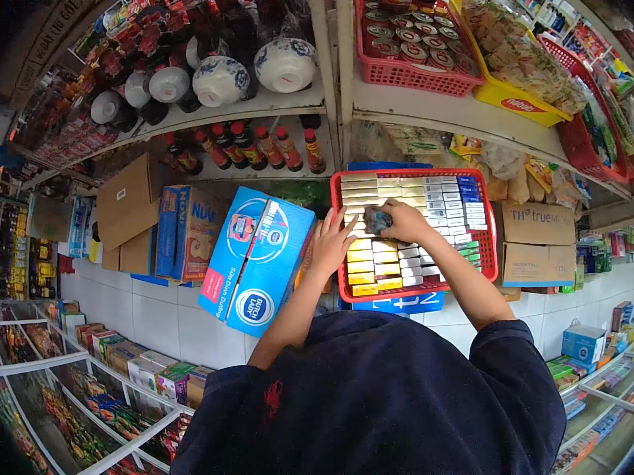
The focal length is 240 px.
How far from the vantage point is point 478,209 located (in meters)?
0.49

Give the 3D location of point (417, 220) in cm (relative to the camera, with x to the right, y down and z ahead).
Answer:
(18.6, -3.3, 42.6)

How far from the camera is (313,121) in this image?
0.79 m

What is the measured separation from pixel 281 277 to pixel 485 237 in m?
0.57

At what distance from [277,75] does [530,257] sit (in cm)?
98.2

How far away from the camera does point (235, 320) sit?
2.207ft

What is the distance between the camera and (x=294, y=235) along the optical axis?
699mm

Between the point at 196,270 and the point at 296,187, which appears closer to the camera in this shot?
the point at 196,270

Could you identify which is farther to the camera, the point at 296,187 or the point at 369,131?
the point at 296,187

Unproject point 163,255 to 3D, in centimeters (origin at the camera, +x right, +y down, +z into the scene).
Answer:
(-48.0, 5.3, 64.9)

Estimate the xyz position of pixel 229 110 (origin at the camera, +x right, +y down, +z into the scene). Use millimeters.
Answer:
(-190, -270, 447)

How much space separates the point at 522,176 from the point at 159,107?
1.18 metres

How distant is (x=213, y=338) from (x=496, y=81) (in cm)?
164.0

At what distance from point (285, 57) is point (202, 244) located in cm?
58.7

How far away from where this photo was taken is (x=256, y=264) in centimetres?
68.5

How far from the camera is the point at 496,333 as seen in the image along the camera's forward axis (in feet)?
0.72

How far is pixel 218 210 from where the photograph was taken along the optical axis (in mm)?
894

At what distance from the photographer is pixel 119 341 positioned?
1239 millimetres

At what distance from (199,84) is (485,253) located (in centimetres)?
73.7

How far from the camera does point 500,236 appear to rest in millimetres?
693
